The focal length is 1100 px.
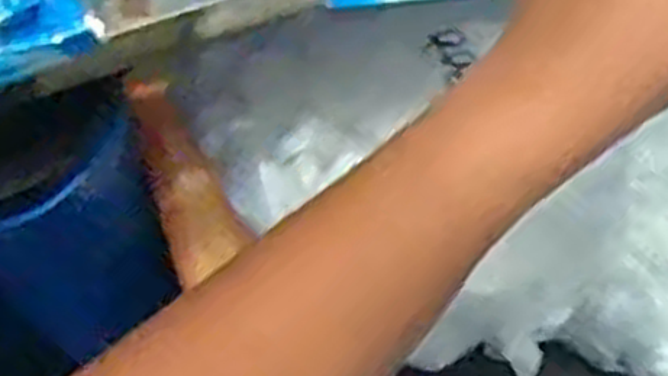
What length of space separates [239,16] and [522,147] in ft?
0.486

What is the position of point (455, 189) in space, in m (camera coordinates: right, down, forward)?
(0.037, 0.001, 0.335)

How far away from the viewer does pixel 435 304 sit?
352mm

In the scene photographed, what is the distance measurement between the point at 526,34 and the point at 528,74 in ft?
0.045

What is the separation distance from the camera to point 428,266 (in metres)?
0.339

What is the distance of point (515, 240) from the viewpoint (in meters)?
0.481

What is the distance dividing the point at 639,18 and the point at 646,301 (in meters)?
0.266

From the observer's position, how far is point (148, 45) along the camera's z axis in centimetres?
42.7

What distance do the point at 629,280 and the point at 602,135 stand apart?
0.790 ft

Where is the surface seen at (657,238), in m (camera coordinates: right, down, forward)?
(0.163, 0.026, 0.559)

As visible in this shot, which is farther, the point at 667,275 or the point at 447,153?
the point at 667,275

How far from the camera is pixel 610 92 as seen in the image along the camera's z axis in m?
0.326

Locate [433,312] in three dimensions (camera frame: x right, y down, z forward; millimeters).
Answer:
(32, 40, 355)

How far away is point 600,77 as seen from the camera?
32.5 centimetres

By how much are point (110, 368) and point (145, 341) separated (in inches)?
0.56

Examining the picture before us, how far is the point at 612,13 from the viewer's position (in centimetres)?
32.1

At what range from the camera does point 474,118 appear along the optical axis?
1.096ft

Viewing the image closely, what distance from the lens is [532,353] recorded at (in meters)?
0.512

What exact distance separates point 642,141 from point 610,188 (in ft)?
0.264
